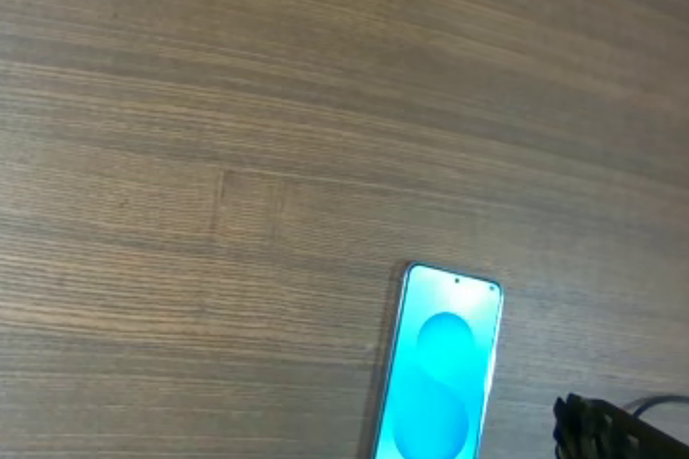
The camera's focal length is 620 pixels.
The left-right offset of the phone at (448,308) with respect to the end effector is 10.5 centimetres right.
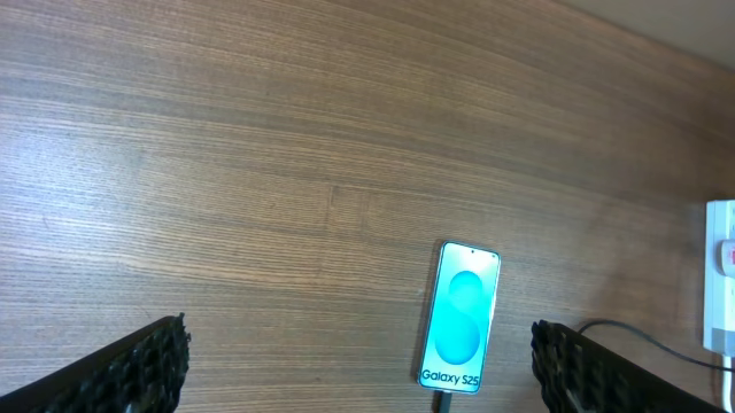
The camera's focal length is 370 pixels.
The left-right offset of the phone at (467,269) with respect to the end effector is 10.5 centimetres right.
